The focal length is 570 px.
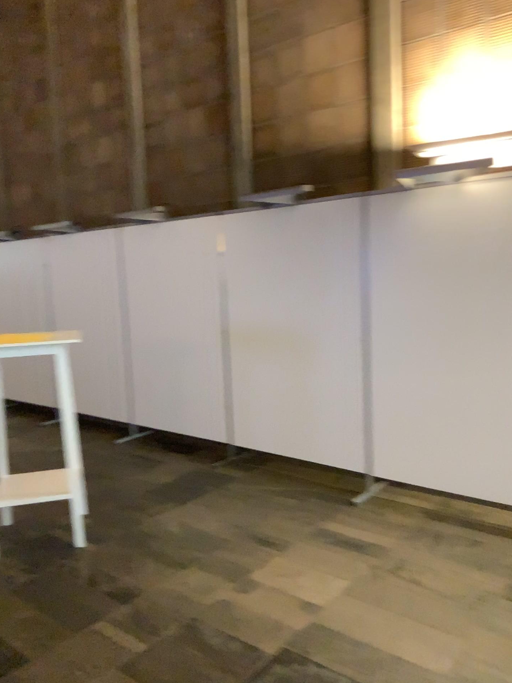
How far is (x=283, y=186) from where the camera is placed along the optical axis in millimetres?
4224

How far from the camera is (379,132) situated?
12.1 feet

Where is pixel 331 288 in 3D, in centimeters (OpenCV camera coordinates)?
(50, -35, 378)

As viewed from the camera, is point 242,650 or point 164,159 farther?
point 164,159

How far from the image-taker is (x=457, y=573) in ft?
9.05

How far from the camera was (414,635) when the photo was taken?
232cm

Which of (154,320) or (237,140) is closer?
(237,140)

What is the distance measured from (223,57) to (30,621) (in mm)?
4004

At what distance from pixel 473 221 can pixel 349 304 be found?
0.92 meters

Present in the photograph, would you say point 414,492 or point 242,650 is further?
point 414,492

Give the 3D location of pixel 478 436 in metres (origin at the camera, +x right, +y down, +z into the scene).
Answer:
(1.28, 0.54, 3.27)

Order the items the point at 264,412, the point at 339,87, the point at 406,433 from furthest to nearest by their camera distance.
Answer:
the point at 264,412 > the point at 339,87 > the point at 406,433

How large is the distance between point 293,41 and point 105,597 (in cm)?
369

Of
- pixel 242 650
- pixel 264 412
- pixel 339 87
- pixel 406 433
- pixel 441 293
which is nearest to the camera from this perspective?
pixel 242 650

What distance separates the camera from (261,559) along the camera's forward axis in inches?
117

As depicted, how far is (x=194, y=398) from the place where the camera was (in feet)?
15.6

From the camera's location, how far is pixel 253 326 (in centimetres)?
424

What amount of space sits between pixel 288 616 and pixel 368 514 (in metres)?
1.14

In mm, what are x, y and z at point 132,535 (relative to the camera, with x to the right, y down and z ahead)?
(-713, 1121, 3293)

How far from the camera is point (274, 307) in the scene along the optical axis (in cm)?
409

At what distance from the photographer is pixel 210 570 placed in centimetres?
288

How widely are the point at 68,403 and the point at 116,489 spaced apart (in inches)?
42.9

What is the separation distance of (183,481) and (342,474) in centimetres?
114
